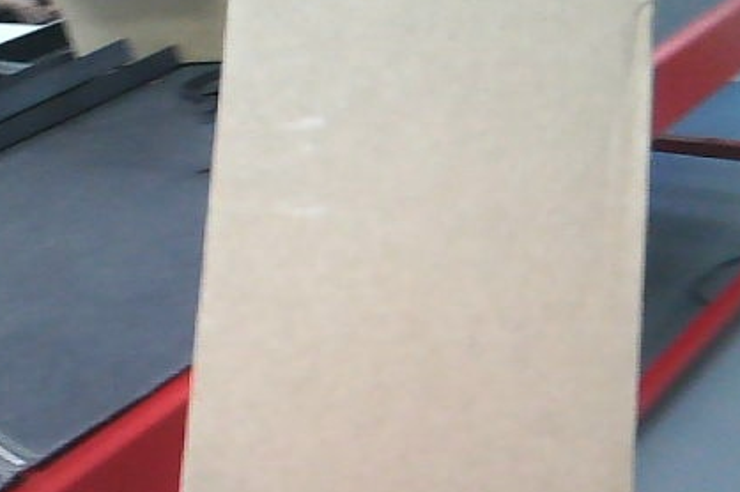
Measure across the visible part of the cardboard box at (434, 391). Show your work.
Physical span ~ 4.7 cm
Edge pixels: (192, 380), (634, 401)
Apparent span = sqrt((634 - 192)**2 + (401 - 380)**2) = 442 px
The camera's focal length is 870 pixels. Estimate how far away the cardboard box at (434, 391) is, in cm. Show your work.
Depth = focal length * physical span / apparent span = 870 * 4.7 / 442 = 9.3 cm
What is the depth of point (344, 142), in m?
0.10
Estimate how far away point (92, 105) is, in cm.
152.0
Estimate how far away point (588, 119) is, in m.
0.09
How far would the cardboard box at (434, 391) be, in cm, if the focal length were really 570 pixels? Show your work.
Depth = focal length * physical span / apparent span = 570 * 4.7 / 442 = 6.1 cm
